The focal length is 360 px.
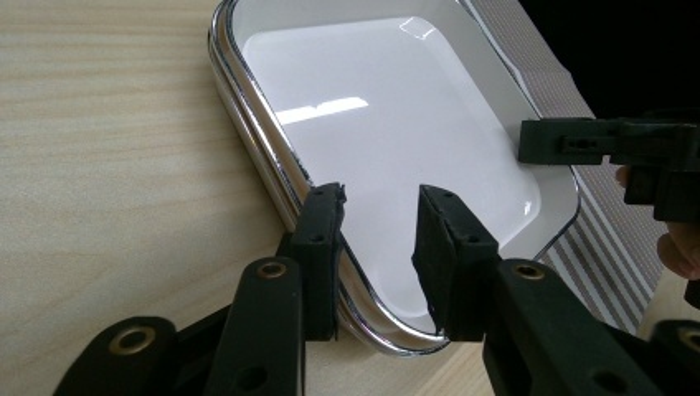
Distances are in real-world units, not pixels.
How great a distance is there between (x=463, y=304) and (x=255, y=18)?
5.62 inches

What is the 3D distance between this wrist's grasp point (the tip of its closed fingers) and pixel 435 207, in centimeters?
2.8

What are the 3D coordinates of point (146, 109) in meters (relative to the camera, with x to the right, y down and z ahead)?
(-0.072, -0.031, 0.125)

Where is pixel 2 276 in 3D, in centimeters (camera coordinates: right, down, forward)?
(-8.5, 1.9, 8.7)

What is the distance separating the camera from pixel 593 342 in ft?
0.167

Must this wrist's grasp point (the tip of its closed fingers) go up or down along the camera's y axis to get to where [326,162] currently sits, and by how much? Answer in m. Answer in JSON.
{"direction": "up", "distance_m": 0.022}

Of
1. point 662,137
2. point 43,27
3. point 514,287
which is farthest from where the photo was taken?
point 662,137

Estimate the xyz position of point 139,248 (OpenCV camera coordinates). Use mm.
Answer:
(-63, 15, 106)

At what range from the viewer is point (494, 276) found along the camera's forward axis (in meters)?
0.070

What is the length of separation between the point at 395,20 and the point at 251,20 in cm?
9.1

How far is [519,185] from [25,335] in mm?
208

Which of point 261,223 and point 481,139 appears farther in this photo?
point 481,139

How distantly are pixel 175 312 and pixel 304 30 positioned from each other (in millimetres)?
139

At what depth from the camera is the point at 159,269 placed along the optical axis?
4.19 inches

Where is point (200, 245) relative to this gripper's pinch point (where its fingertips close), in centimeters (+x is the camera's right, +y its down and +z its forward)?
(-5.8, 0.8, 0.3)

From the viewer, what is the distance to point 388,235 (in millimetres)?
152

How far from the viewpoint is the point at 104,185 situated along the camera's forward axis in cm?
10.8

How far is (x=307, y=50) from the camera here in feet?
0.562

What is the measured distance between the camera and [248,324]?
0.056 metres

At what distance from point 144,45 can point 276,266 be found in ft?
0.378

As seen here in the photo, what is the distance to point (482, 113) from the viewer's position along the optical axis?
20.4cm

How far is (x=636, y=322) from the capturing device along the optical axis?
26.3cm

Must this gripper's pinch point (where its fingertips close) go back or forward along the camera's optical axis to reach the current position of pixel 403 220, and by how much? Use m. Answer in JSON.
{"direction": "forward", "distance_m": 0.048}

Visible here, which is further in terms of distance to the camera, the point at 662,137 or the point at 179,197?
the point at 662,137

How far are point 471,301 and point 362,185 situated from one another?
88 millimetres

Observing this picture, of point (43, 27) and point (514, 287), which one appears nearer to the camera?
point (514, 287)

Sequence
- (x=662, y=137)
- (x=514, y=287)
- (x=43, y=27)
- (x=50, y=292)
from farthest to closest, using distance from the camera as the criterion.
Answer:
(x=662, y=137) → (x=43, y=27) → (x=50, y=292) → (x=514, y=287)
